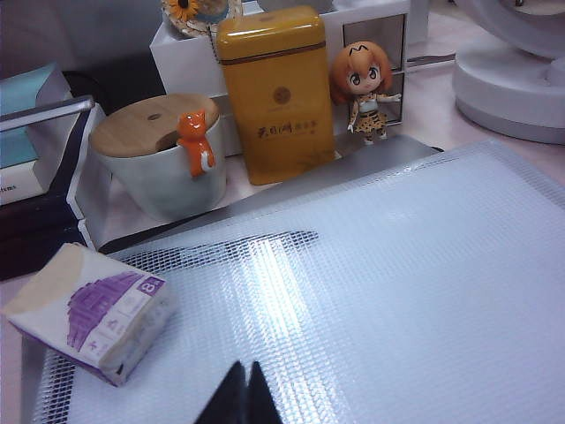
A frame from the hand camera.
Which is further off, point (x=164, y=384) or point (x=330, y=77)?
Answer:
Point (x=330, y=77)
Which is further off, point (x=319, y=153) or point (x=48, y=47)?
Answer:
Point (x=48, y=47)
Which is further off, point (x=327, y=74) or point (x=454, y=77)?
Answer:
Point (x=454, y=77)
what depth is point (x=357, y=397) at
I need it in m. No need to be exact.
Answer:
Approx. 0.18 m
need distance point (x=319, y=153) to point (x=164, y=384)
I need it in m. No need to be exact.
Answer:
Approx. 0.24 m
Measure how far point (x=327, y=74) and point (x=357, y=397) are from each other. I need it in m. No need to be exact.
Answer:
Approx. 0.26 m
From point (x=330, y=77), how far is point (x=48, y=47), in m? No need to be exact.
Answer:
Approx. 0.35 m
